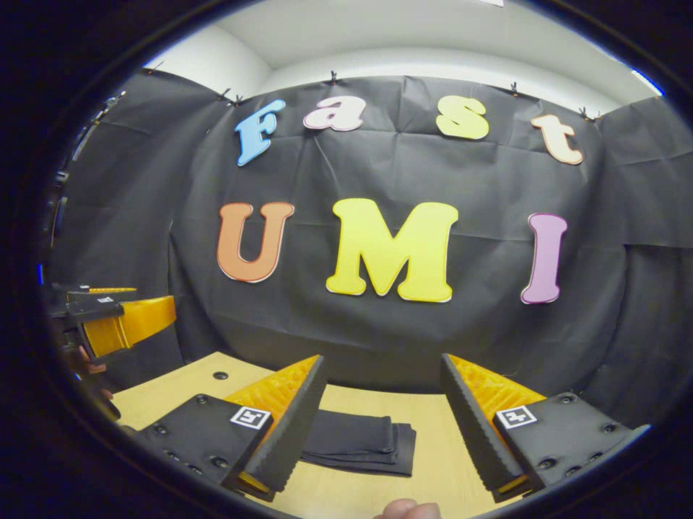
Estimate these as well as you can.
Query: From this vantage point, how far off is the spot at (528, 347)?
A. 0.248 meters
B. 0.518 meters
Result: B
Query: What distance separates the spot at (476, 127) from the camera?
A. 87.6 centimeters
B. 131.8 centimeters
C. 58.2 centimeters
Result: C
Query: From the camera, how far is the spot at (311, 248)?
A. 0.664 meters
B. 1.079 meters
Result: A
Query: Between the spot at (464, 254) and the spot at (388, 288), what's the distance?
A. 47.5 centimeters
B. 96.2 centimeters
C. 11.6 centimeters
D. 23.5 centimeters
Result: D
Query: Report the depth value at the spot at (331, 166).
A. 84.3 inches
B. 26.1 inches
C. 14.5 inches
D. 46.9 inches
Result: B
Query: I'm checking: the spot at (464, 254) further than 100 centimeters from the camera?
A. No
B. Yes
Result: A
